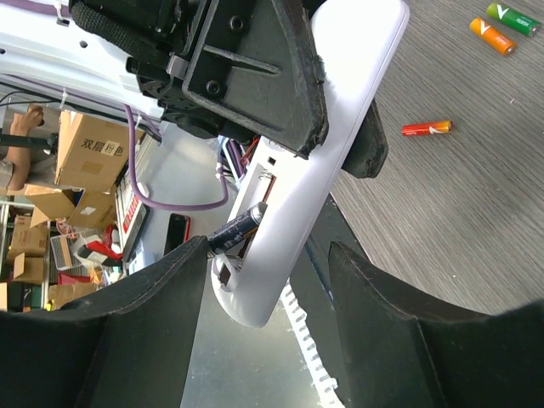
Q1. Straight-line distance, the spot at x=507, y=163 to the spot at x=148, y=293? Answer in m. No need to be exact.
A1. approximately 0.27 m

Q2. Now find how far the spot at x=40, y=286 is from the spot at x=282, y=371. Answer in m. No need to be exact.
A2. approximately 3.82 m

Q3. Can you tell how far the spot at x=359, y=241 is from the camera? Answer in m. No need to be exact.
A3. approximately 0.34 m

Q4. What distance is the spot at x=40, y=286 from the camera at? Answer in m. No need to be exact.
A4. approximately 3.32 m

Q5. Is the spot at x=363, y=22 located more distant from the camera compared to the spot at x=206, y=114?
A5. no

